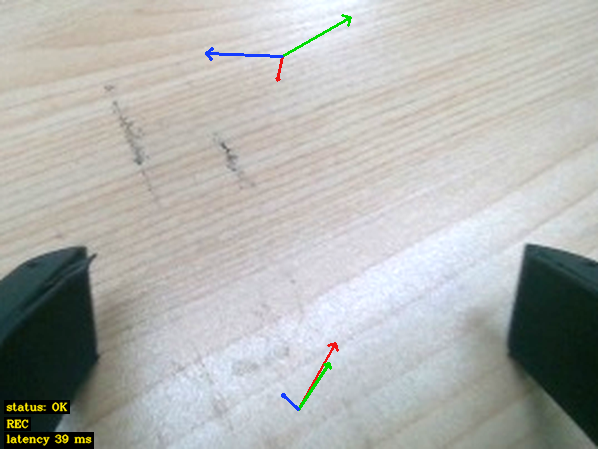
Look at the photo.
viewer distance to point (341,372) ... 97 millimetres
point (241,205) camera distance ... 114 millimetres
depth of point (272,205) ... 115 millimetres
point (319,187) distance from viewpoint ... 118 millimetres
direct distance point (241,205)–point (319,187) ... 19 millimetres
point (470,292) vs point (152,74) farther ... point (152,74)
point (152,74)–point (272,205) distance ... 54 millimetres
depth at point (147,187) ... 115 millimetres
